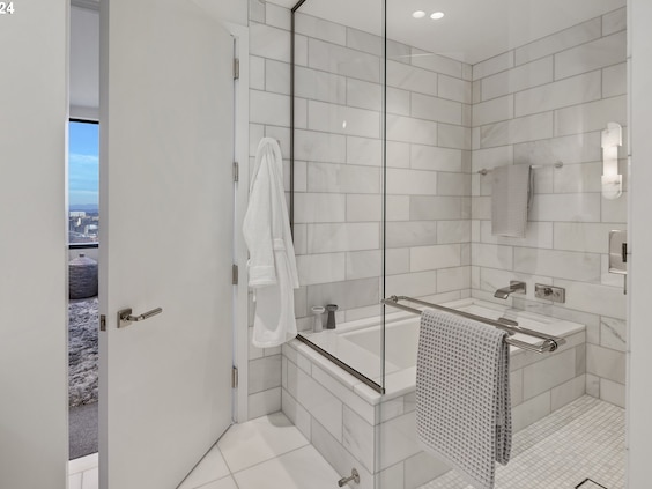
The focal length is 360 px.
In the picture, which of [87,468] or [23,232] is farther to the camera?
[87,468]

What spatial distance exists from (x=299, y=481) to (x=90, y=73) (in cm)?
379

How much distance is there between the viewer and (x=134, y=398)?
138 centimetres

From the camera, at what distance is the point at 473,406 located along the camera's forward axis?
104 cm

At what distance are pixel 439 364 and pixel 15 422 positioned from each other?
1.36 meters

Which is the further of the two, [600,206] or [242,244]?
[242,244]

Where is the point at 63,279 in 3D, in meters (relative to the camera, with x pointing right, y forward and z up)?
(-0.89, 1.23, -0.12)

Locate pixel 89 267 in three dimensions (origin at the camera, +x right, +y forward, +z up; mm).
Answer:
(-2302, 3534, -226)

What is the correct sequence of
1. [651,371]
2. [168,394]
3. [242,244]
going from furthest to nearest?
1. [242,244]
2. [168,394]
3. [651,371]

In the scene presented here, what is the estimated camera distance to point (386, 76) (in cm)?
144

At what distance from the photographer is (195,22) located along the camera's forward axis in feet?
5.40

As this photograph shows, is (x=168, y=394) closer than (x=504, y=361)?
No

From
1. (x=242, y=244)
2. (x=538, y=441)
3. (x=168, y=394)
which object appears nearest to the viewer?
(x=538, y=441)

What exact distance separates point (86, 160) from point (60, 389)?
327 cm

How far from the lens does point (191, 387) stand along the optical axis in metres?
1.70

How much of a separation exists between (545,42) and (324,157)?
1.11 metres

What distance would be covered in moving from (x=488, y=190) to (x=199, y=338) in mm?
1436

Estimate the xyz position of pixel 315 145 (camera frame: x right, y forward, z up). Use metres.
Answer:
(-0.06, 1.95, 0.54)

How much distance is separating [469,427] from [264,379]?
4.48 feet

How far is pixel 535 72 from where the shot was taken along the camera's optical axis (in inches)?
38.5

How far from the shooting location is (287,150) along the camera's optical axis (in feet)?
7.06

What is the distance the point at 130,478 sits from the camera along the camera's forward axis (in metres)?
1.35

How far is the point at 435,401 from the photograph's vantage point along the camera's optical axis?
1166 millimetres
